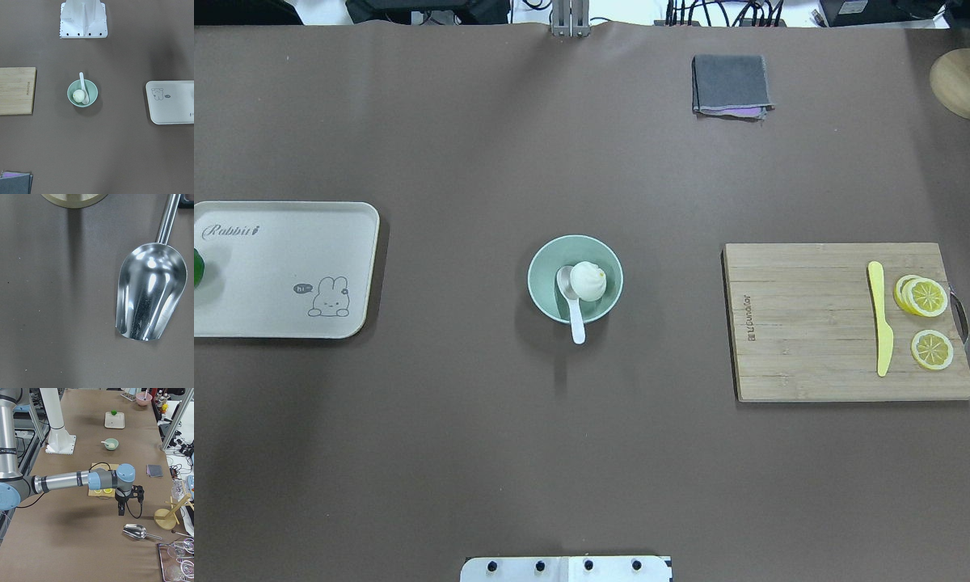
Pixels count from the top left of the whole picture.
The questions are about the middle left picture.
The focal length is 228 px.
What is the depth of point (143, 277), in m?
0.345
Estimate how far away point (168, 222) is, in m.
0.366
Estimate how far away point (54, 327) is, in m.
0.369
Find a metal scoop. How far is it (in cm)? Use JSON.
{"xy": [152, 292], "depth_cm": 34.5}
